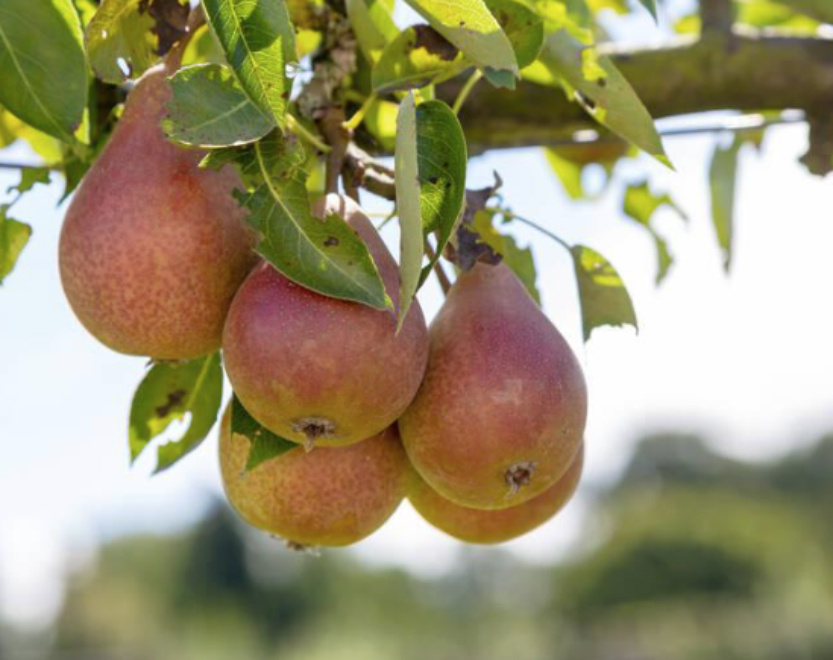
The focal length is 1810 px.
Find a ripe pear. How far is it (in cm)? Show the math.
Position in the image: (154, 240)
Edges: (144, 76), (163, 358)
Apparent span = sqrt((163 - 144)^2 + (358 - 76)^2) = 283 px
True span ≈ 9.5 cm
Depth = focal length * true span / apparent span = 1810 * 9.5 / 283 = 60.8 cm
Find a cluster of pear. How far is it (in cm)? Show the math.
Position in the image: (328, 355)
Edges: (73, 201), (565, 501)
Apparent span = sqrt((565 - 73)^2 + (501 - 201)^2) = 576 px
True span ≈ 19.6 cm
Depth = focal length * true span / apparent span = 1810 * 19.6 / 576 = 61.6 cm
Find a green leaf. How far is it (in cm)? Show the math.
Position in the image: (407, 205)
Edges: (401, 326), (407, 96)
Apparent span = sqrt((407 - 401)^2 + (326 - 96)^2) = 230 px
True span ≈ 7.1 cm
Depth = focal length * true span / apparent span = 1810 * 7.1 / 230 = 55.9 cm
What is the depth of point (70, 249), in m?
0.61
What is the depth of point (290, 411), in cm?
59.0
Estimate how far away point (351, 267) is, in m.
0.58
